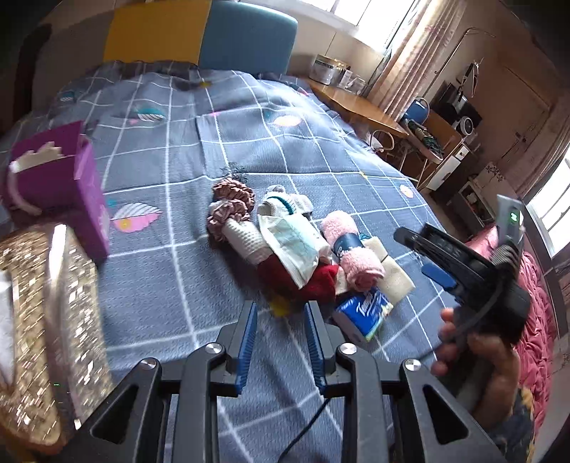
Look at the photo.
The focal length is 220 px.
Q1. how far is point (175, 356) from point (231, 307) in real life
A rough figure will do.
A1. approximately 3 inches

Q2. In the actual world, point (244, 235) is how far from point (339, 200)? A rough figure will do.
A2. approximately 9 inches

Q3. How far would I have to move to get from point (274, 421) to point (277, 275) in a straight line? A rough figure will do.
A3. approximately 6 inches

